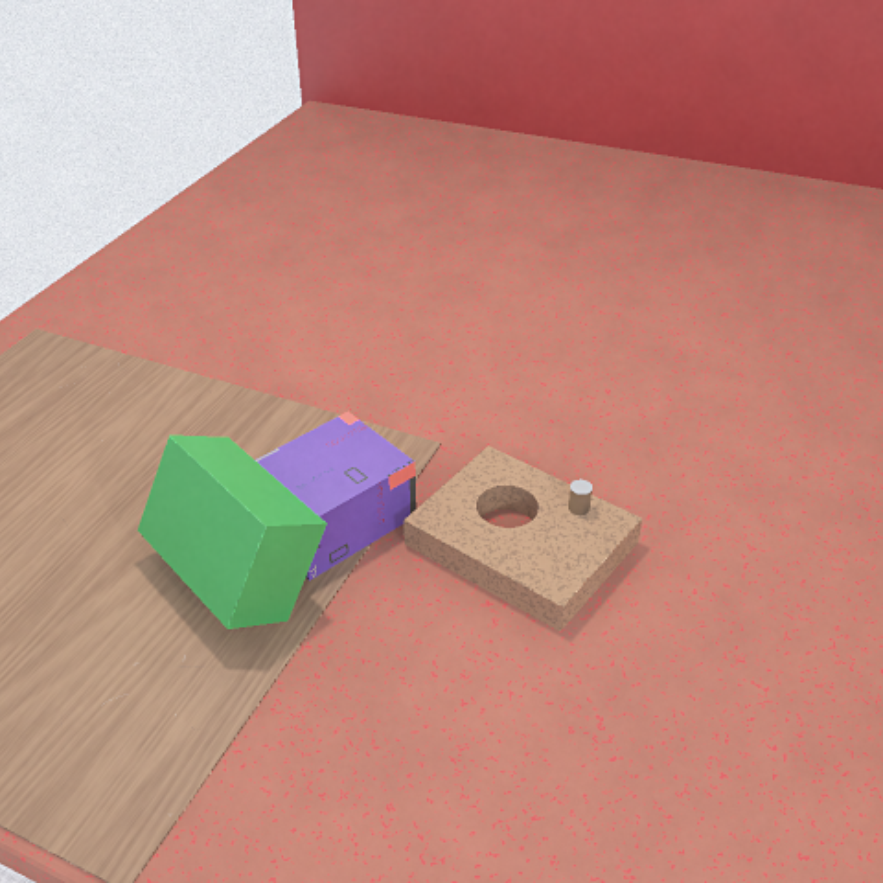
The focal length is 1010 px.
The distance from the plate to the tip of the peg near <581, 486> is 0.8 inches.
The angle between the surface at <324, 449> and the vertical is 90°.
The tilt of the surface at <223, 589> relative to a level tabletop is 59°.
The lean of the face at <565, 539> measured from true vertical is 90°.
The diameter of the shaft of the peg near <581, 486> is 0.6 inches.
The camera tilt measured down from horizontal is 40°.
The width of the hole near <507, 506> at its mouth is 1.7 inches.
